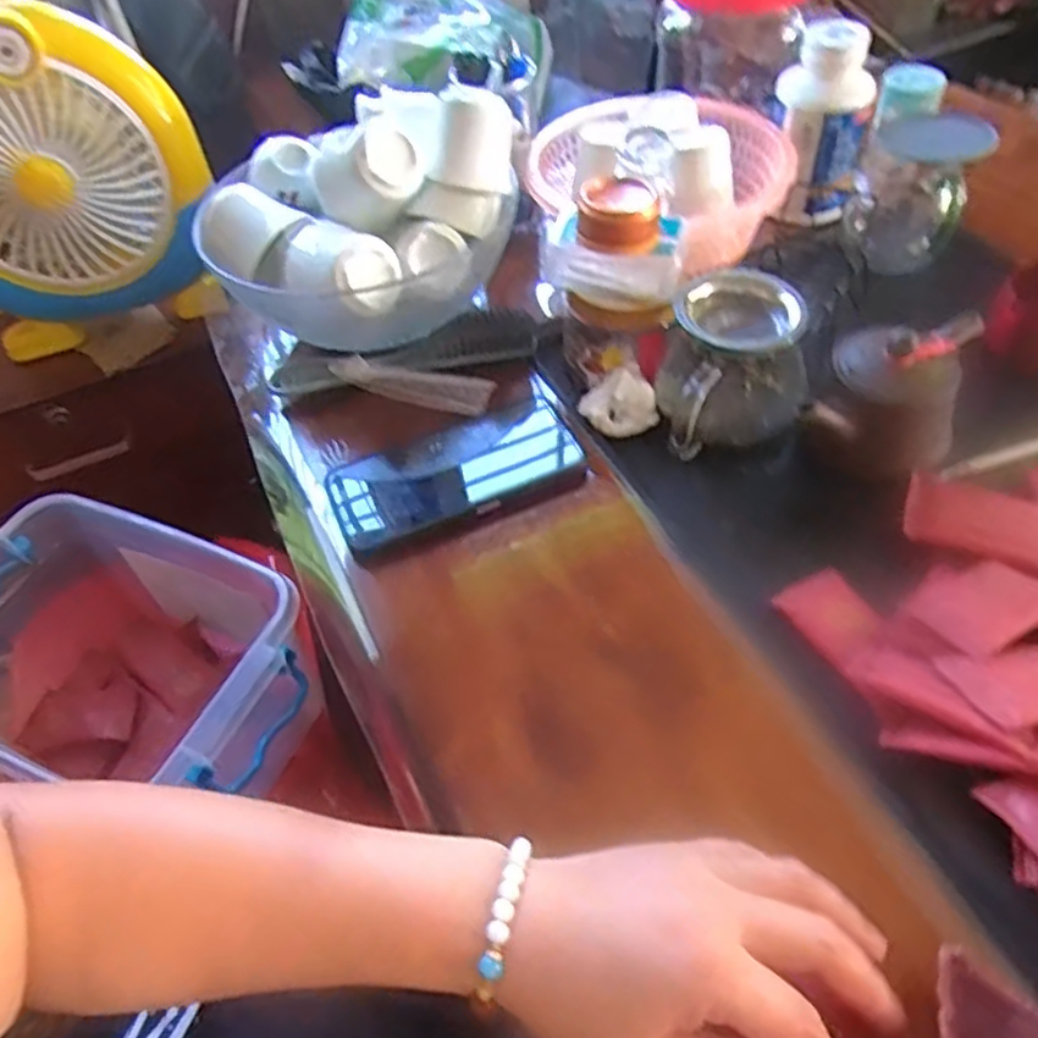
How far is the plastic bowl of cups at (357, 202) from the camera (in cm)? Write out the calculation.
Edge pixels: (195, 217), (516, 217)
Physical size ≈ 23.3 cm
Size in pixels = 516 − 195 = 321 px
Focal length ≈ 780 px
Distance from the camera = focal length × physical size / size in pixels = 780 × 23.3 / 321 = 56.6 cm
